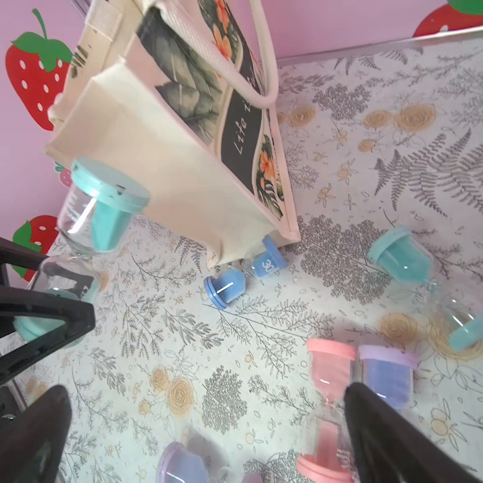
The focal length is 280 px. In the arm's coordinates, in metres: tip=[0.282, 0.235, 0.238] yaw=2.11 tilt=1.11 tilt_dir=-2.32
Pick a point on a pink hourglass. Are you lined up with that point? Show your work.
Pink hourglass: pixel (324, 462)
Going straight down, the gripper lands at: (321, 425)
Offset right in the picture ≈ 0.000 m
Offset up in the picture ≈ -0.024 m
Picture right, in the arm's axes = (cos(yaw), sin(yaw)) = (cos(2.11), sin(2.11)) = (-0.513, 0.858)
Picture up, in the arm's axes = (-sin(yaw), cos(yaw)) = (-0.858, -0.513)
Move = offset right × picture right + offset up × picture up = 0.000 × (-0.513, 0.858) + (-0.024) × (-0.858, -0.513) = (0.021, 0.012) m
Goal = tip + move = (0.282, 0.235) + (0.021, 0.012) = (0.303, 0.247) m
Length of the move = √(0.021² + 0.012²) = 0.024 m
Lined up (within 0.02 m)? 0.024 ≥ 0.02, so no
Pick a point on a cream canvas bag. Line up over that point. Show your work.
Cream canvas bag: pixel (164, 108)
Going straight down, the gripper lands at: (321, 425)
Offset right in the picture ≈ -0.034 m
Offset up in the picture ≈ 0.179 m
Picture right, in the arm's axes = (cos(yaw), sin(yaw)) = (cos(2.11), sin(2.11)) = (-0.513, 0.858)
Picture up, in the arm's axes = (-sin(yaw), cos(yaw)) = (-0.858, -0.513)
Move = offset right × picture right + offset up × picture up = -0.034 × (-0.513, 0.858) + 0.179 × (-0.858, -0.513) = (-0.136, -0.121) m
Goal = tip + move = (0.282, 0.235) + (-0.136, -0.121) = (0.146, 0.114) m
Length of the move = √((-0.136)² + (-0.121)²) = 0.182 m
Lined up before moving (within 0.02 m)? 0.182 ≥ 0.02, so no
